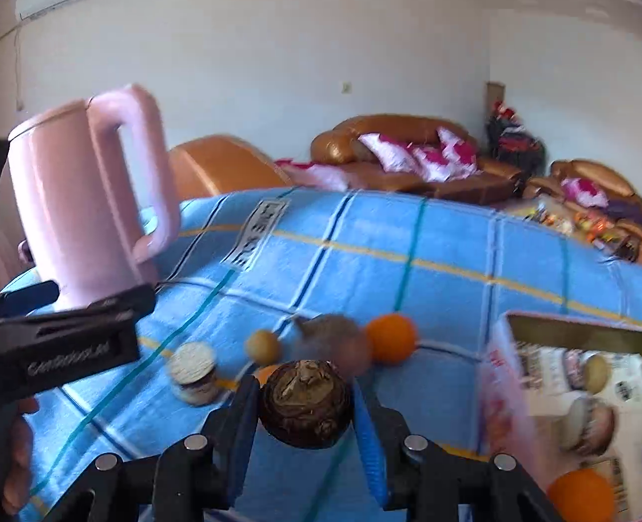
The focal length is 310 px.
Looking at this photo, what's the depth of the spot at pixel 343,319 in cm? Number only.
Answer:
17.6
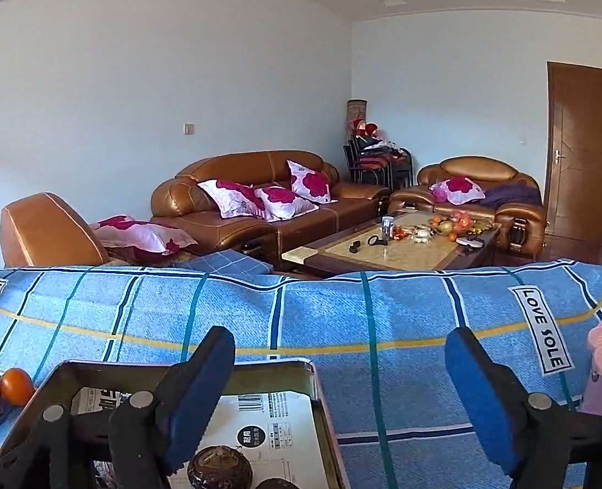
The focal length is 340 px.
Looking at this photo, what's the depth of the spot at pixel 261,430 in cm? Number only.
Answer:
20.3
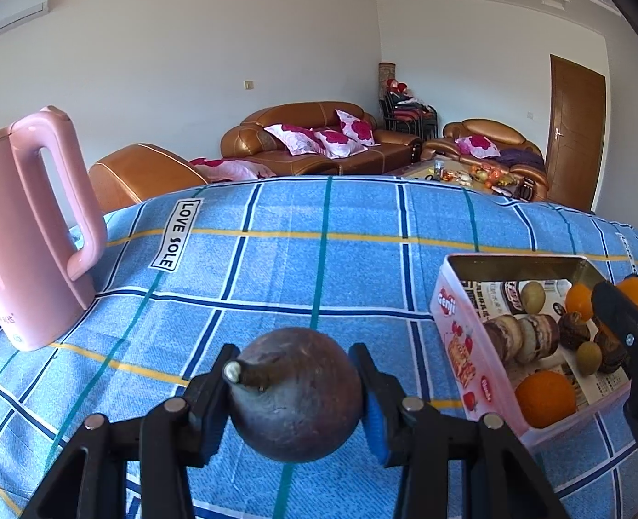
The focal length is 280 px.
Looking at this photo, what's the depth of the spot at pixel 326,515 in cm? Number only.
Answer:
9.1
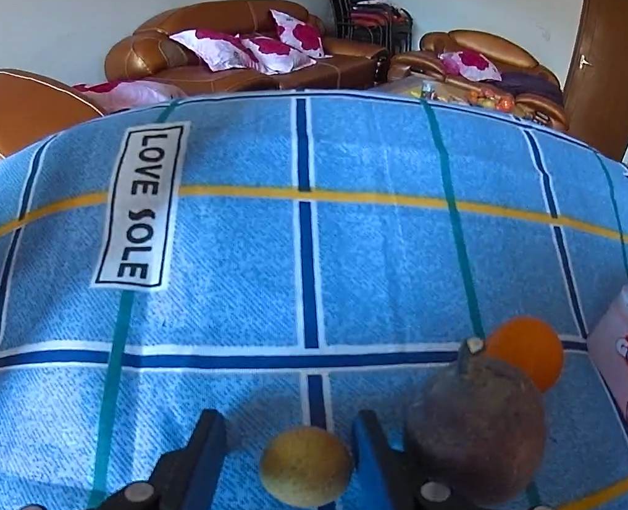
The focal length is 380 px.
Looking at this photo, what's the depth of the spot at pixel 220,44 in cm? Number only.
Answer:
174.7
